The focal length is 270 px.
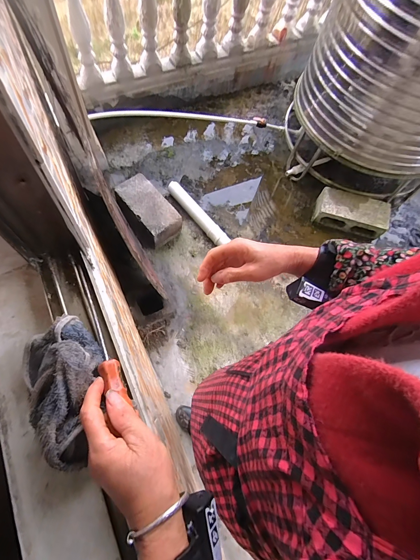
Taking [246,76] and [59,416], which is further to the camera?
[246,76]

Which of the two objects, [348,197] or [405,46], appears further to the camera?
[348,197]

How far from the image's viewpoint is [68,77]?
4.189 feet

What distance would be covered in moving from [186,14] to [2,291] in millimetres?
1911

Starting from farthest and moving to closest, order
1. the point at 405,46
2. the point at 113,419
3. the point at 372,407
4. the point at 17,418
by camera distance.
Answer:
the point at 405,46, the point at 17,418, the point at 113,419, the point at 372,407

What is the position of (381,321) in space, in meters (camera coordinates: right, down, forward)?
(0.115, 0.031, 0.199)

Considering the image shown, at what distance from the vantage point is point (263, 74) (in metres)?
2.110

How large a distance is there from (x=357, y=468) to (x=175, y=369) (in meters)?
1.239

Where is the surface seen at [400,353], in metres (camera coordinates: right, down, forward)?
(0.140, 0.058, 0.214)

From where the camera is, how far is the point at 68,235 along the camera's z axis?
1.100ft

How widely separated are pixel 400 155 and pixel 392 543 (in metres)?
1.740

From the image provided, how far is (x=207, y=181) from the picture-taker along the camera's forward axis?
1.814 m

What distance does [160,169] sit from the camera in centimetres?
183.6

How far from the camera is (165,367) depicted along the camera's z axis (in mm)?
1298

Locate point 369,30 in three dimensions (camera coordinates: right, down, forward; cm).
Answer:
(59.6, -94.6, 124.4)

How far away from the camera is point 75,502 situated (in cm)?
26.6

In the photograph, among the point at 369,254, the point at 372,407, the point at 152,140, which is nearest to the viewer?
the point at 372,407

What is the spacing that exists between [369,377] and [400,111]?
161.9 cm

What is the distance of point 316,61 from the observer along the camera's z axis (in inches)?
63.15

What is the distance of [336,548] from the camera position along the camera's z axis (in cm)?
14.2

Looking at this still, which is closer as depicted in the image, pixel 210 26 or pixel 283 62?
pixel 210 26

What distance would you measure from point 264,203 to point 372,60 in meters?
0.808

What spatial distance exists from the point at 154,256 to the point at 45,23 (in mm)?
1008
